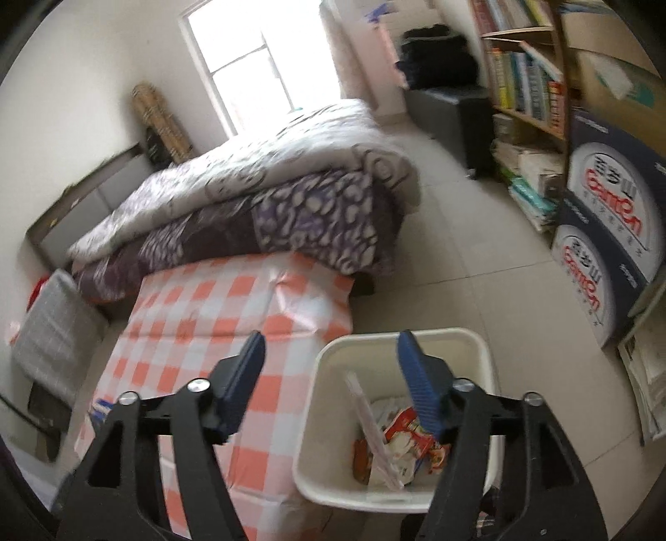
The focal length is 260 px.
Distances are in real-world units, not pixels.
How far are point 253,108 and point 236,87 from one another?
0.321m

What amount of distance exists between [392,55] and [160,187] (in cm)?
202.7

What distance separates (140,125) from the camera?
1.773 m

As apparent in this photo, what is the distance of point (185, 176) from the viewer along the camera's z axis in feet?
4.645

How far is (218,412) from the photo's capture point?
0.214 feet

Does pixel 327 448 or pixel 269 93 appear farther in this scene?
pixel 269 93

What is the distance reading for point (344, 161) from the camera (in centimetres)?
54.4

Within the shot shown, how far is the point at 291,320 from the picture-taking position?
1.321ft

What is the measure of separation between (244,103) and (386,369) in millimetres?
2810

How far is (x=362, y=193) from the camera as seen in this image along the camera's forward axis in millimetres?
530

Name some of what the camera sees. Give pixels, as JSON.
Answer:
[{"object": "cartons", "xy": [606, 233]}]

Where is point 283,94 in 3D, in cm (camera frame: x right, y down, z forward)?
(-50.2, -178.0, 209.2)

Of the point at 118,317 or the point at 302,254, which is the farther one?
the point at 118,317

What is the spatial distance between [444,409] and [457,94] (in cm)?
126.2

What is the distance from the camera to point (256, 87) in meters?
2.031

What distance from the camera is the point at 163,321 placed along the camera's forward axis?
50.3cm

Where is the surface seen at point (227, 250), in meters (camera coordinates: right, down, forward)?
(-0.272, -0.055, 0.618)

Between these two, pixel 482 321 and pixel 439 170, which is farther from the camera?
pixel 439 170
